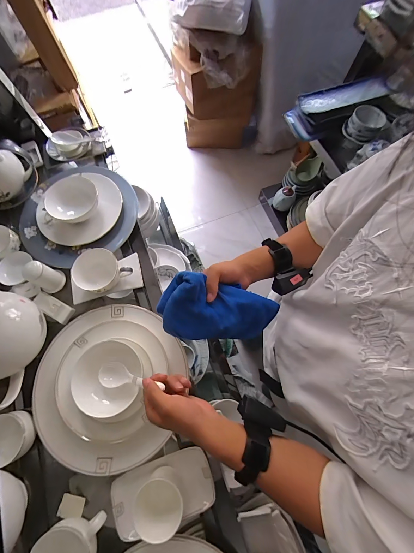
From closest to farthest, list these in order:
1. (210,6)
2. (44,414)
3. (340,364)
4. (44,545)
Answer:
(340,364) → (44,545) → (44,414) → (210,6)

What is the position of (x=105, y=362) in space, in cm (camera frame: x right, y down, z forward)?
(-17.4, 14.7, 40.9)

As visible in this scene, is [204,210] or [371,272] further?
[204,210]

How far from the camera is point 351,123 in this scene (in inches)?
39.78

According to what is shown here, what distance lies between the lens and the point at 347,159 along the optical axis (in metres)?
1.213

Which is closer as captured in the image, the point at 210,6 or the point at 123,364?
the point at 123,364

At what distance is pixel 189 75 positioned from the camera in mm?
1336

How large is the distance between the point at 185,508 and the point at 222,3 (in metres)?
1.807

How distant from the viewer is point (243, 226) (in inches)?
63.35

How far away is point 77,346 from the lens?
44.6cm

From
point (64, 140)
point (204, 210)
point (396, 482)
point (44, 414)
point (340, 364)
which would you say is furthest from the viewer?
point (204, 210)

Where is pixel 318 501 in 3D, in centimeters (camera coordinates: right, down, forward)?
(13.9, 27.9, 29.8)

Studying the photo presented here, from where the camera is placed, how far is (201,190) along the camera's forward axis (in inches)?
81.44

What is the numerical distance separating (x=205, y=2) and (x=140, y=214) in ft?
3.746

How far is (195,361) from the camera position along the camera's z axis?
72.9 cm

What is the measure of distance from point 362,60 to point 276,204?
0.711 m

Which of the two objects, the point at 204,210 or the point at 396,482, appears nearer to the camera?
the point at 396,482

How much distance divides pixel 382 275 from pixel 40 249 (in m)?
0.613

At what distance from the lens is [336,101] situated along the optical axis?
108.1 cm

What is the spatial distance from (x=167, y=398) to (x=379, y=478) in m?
0.247

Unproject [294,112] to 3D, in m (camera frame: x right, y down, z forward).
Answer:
(0.398, -0.745, 1.086)

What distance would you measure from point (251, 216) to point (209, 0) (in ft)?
3.461

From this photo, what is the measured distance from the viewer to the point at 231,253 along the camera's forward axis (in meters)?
1.531
